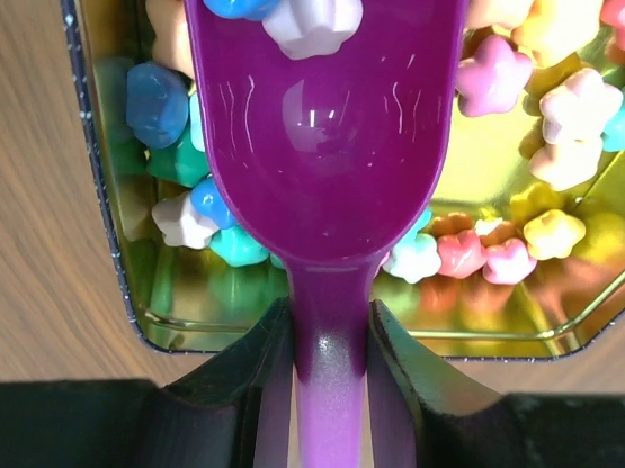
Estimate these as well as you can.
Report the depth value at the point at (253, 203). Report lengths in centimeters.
The point at (253, 203) sits about 11.2 centimeters away.
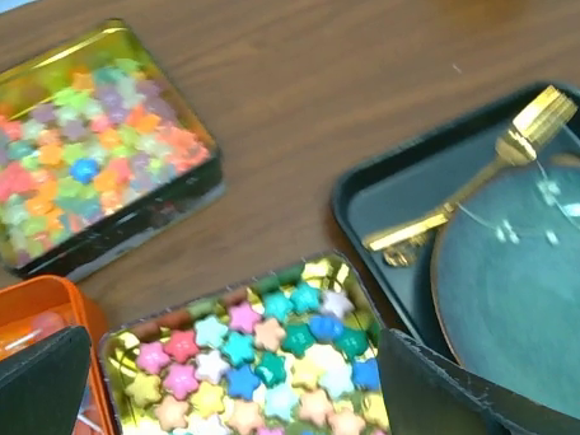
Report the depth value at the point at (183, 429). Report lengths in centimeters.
The point at (183, 429) sits about 30.6 centimeters away.
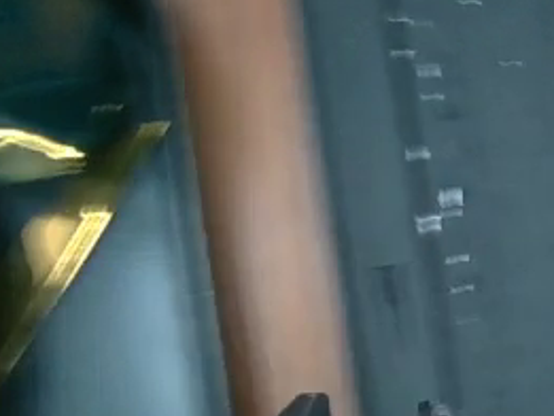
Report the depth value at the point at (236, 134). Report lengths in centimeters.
The point at (236, 134) sits about 28.5 centimeters away.
